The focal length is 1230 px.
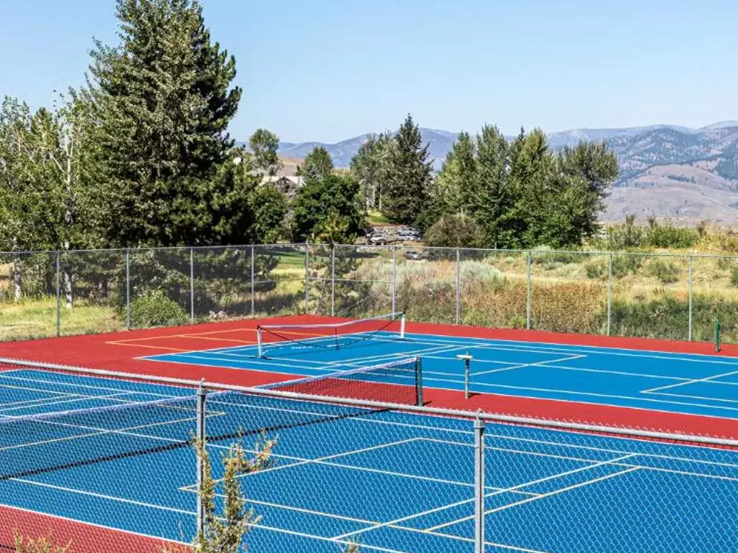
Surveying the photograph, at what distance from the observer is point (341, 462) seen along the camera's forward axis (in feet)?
58.5

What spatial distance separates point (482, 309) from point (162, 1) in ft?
51.9

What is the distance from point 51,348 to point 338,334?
8.61 meters

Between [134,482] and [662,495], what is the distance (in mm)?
6997

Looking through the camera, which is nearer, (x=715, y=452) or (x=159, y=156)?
(x=715, y=452)

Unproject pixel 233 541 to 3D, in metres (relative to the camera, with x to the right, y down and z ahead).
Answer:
(-0.86, 1.70, 7.93)

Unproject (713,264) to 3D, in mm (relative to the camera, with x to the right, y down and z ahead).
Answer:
(14354, -493, 50649)

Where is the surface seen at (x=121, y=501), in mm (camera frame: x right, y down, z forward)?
(-3054, 2775, 15323)

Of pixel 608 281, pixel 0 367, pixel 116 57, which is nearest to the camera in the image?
pixel 0 367

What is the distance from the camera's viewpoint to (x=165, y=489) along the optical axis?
16.1 m

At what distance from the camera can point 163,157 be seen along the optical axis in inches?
1662

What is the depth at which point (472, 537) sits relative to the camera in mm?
13980

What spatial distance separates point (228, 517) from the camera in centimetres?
812

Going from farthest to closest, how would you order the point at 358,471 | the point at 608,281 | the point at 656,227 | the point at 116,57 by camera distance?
the point at 656,227
the point at 116,57
the point at 608,281
the point at 358,471

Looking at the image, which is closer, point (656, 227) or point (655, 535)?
point (655, 535)

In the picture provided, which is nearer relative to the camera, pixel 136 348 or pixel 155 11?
pixel 136 348

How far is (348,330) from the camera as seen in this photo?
1514 inches

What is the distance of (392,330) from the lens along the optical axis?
127ft

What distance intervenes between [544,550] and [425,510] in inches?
86.1

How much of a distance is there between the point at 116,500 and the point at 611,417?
10526 millimetres

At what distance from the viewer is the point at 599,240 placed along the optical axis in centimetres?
7860

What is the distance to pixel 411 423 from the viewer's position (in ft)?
69.2

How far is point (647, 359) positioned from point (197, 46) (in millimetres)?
20303
